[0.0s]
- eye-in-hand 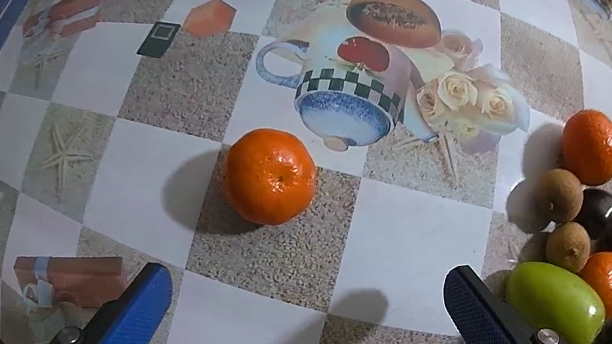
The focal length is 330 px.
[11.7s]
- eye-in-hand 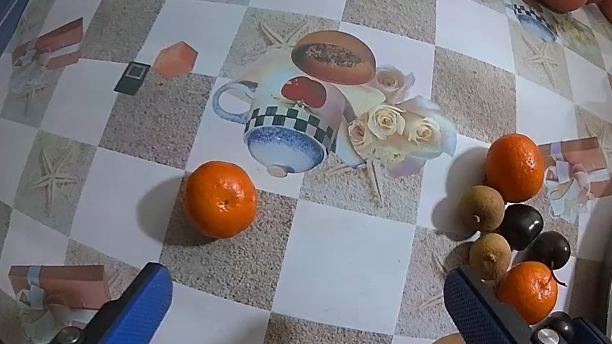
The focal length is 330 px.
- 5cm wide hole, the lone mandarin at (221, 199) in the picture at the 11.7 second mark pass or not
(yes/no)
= yes
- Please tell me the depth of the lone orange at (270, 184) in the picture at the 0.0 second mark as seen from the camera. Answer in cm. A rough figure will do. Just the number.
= 12
